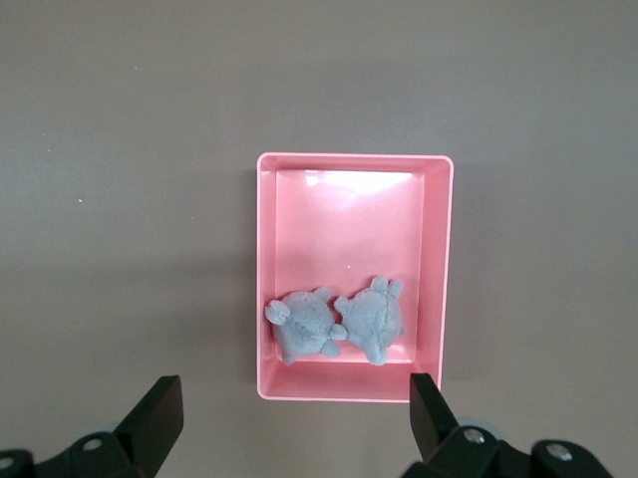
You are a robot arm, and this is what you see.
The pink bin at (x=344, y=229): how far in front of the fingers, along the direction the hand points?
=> 42.0cm.
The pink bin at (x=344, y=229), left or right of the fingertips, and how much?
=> Right 4.9cm.
